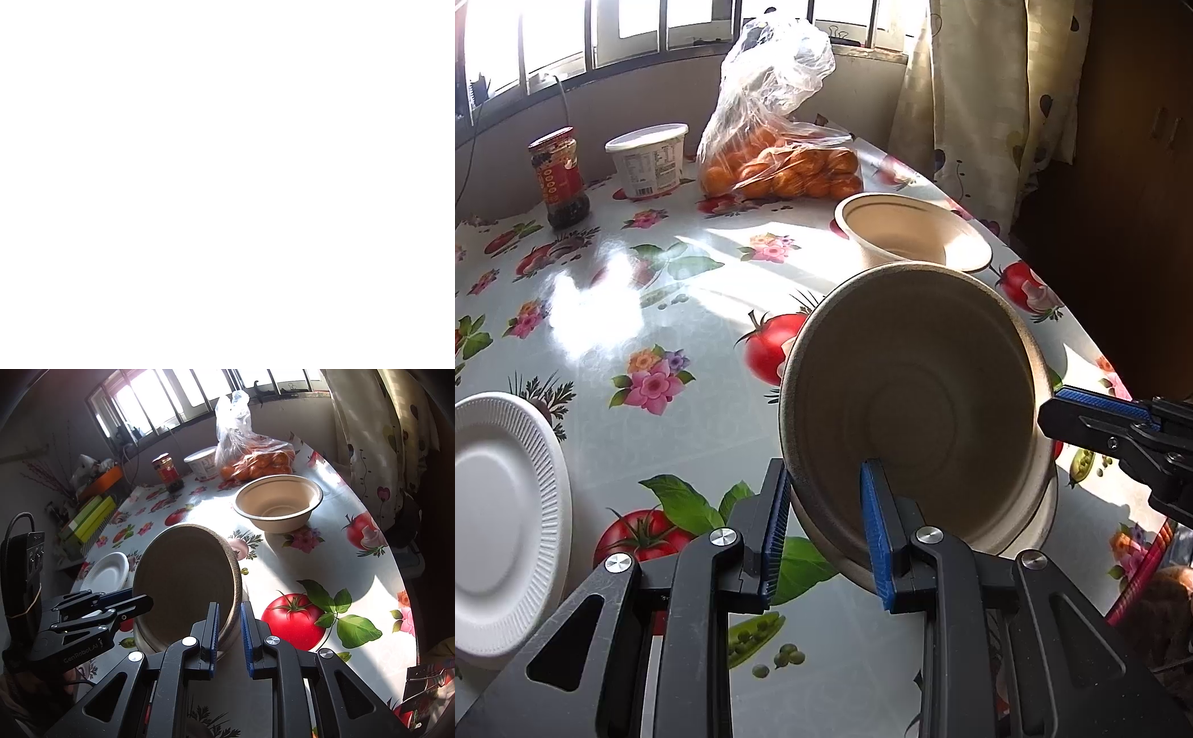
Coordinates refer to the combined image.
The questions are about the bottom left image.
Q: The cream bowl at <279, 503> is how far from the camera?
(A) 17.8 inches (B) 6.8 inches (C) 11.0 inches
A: C
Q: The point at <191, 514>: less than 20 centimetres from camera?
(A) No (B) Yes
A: A
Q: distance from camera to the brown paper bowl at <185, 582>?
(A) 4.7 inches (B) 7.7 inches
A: B
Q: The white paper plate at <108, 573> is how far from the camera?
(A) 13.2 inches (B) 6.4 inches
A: A
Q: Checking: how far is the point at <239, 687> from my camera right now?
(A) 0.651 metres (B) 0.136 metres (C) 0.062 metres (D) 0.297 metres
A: B
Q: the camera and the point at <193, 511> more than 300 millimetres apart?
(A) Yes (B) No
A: A
